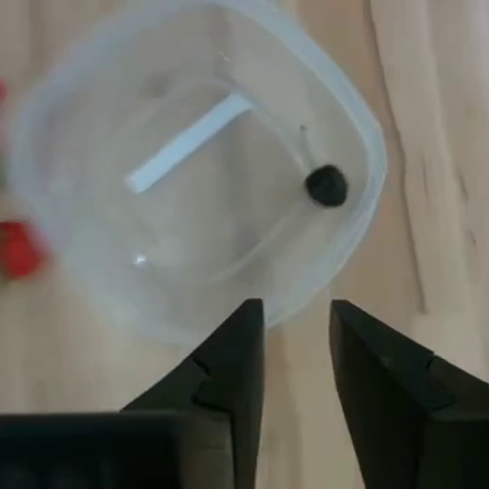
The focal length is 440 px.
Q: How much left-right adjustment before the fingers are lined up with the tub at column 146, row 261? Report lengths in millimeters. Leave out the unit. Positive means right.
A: -80
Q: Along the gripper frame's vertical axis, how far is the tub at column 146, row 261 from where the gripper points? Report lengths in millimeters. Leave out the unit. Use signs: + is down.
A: 43
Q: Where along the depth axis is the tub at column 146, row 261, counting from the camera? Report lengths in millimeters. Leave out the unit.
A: 255
